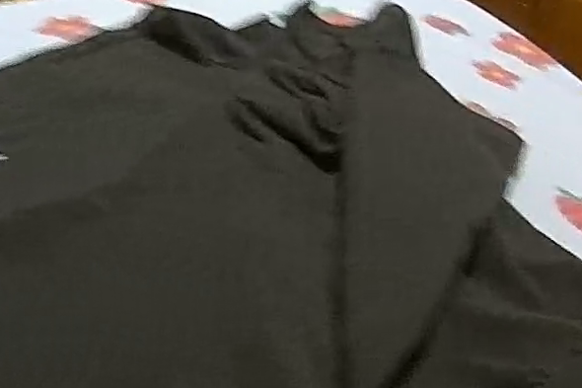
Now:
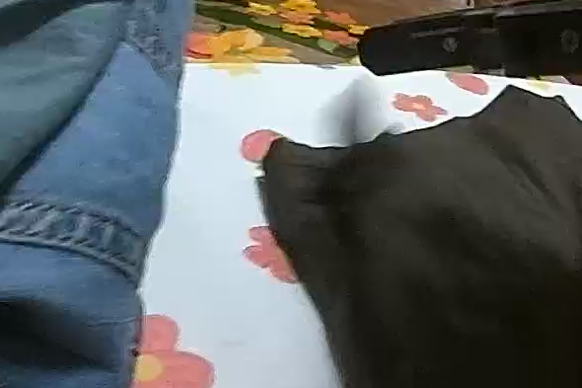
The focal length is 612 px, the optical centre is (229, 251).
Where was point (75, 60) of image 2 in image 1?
out of view
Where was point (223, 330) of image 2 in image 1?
out of view
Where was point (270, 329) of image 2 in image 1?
out of view
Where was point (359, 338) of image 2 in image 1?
out of view
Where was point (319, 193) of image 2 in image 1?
out of view
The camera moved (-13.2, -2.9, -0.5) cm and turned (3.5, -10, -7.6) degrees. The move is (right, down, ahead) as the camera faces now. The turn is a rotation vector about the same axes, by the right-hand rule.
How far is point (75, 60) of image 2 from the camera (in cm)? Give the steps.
Same point in image 1: out of view, so can't triangulate
Depth ≈ 14.9 cm
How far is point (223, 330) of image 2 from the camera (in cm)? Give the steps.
Same point in image 1: out of view, so can't triangulate
Depth ≈ 20.6 cm
